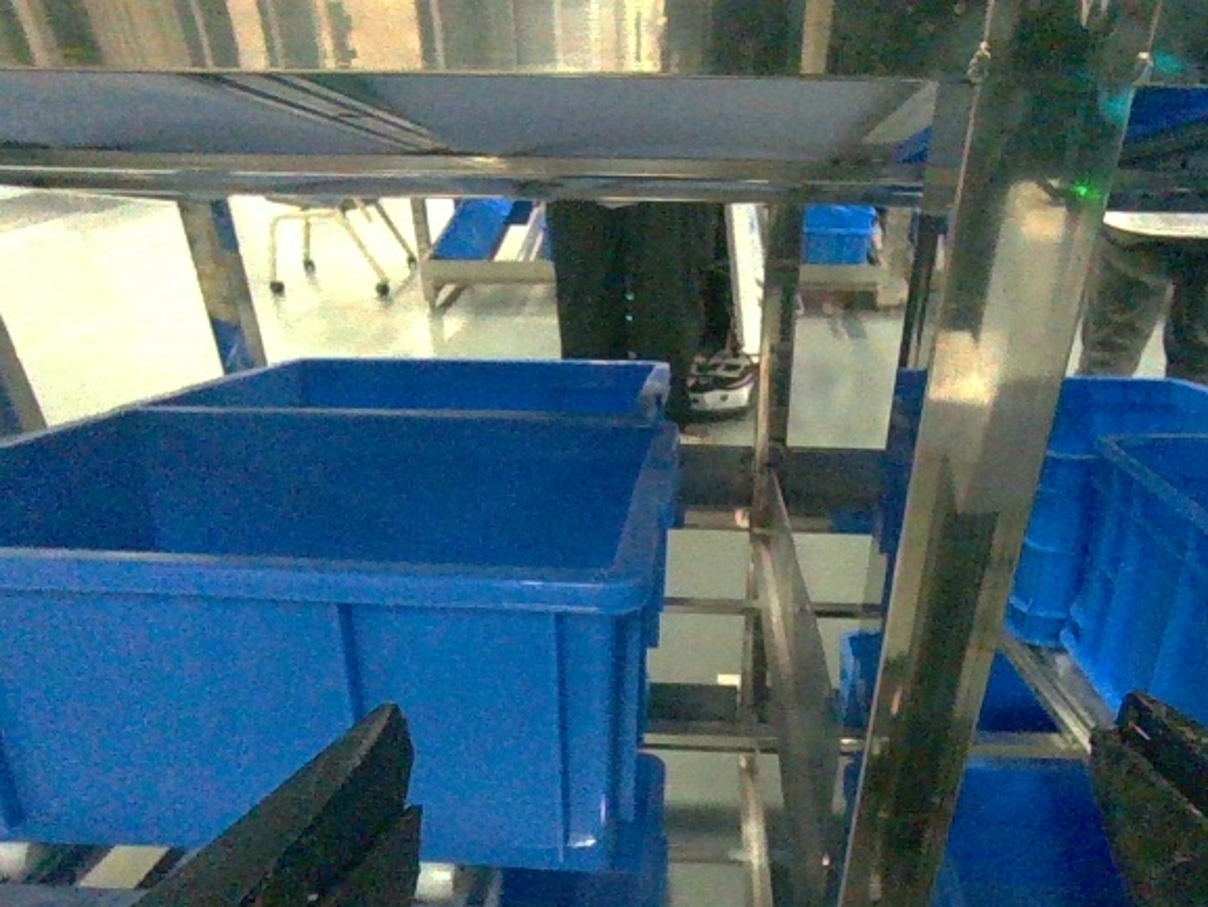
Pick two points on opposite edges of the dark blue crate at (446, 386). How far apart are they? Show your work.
Real size ≈ 49.5 cm
Endpoints: (219, 379), (667, 393)
Apparent size = √((667 − 219)² + (393 − 379)²) = 448 px
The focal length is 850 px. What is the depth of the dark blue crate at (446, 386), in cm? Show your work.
Depth = focal length × real size ÷ apparent size = 850 × 49.5 ÷ 448 = 93.9 cm
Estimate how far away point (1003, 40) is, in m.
0.192
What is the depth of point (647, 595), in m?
0.380
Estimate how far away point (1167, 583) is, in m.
0.508
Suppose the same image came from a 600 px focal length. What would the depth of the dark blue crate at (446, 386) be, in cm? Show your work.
Depth = focal length × real size ÷ apparent size = 600 × 49.5 ÷ 448 = 66.3 cm
